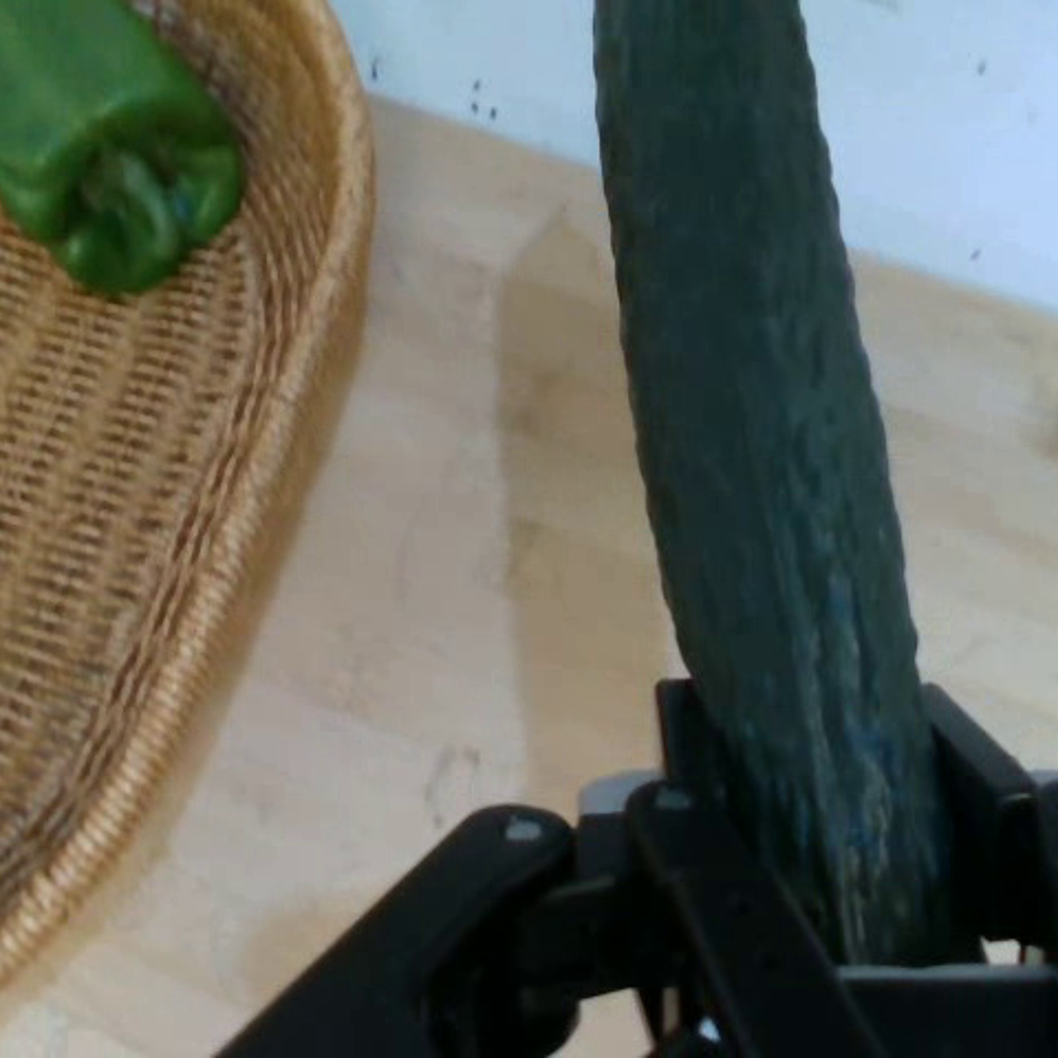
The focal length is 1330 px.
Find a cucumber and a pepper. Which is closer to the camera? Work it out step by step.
Cucumber: at (761, 430), depth ≈ 16.3 cm
Pepper: at (104, 148), depth ≈ 35.5 cm
Compare the depths: 16.3 < 35.5
Closer to the camera: cucumber
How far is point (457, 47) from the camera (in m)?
0.437
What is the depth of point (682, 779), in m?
0.145
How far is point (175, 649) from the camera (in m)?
0.290
